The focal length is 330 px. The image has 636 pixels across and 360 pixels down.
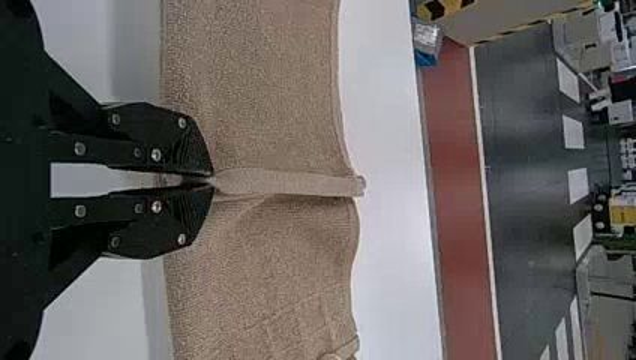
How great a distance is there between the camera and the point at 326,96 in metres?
0.31

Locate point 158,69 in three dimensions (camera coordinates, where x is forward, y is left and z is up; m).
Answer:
(0.230, 0.117, 0.078)

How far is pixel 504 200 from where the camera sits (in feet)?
10.21

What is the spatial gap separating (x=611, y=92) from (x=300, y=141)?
9.68 metres

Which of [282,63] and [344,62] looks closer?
[282,63]

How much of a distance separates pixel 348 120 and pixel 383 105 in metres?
0.07

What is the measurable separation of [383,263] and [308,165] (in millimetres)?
161

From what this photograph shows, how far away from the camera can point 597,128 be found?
8372mm

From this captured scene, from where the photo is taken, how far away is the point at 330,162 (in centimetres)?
30.8

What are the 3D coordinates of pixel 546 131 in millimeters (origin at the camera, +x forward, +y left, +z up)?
(4609, -3195, 677)

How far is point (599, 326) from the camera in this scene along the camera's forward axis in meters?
5.85

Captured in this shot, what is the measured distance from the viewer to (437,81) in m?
2.29

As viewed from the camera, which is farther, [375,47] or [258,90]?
[375,47]

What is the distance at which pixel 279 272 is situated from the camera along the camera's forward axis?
10.69 inches

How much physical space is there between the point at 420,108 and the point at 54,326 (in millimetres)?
2122

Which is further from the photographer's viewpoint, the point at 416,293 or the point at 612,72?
the point at 612,72

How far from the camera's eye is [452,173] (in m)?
2.34

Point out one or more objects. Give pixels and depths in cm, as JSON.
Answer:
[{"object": "towel", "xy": [260, 90], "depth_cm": 26.6}]
